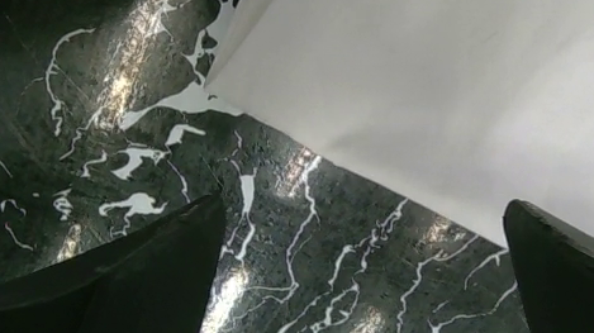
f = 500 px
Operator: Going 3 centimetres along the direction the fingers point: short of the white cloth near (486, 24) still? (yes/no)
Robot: Yes
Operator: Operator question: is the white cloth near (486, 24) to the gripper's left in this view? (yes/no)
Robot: No
